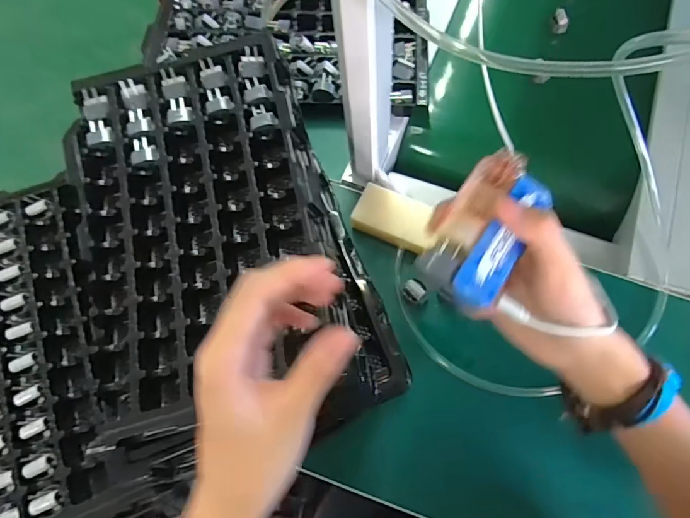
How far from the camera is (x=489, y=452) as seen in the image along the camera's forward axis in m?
0.399

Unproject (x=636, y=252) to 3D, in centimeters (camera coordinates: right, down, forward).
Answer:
(33.3, -0.7, 45.6)

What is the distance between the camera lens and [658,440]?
0.285 meters

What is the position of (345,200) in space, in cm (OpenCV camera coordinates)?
(0.3, -6.8, 51.4)

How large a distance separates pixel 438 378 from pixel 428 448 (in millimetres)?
68

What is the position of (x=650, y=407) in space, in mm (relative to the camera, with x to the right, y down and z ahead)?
(192, 93, 249)

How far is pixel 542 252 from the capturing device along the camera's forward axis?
0.717 ft

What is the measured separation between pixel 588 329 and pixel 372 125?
28.4 centimetres

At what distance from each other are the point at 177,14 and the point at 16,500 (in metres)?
0.565

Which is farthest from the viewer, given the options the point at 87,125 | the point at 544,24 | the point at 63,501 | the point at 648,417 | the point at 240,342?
the point at 544,24

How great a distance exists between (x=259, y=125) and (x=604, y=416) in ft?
1.220

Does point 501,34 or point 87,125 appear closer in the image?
point 87,125

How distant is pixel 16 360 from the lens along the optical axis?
46.0 cm

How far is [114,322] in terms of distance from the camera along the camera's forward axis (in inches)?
15.88

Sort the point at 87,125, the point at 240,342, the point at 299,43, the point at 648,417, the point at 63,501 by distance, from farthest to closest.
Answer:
the point at 299,43, the point at 87,125, the point at 63,501, the point at 648,417, the point at 240,342

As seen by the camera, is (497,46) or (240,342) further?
(497,46)

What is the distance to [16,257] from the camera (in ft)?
1.627

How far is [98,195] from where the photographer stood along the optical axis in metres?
0.448

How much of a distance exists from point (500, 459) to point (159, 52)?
612mm

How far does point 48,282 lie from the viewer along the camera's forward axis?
0.490 meters

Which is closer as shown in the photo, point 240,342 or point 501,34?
point 240,342

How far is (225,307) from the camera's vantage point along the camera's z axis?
0.727 ft

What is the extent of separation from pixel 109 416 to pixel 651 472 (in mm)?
426
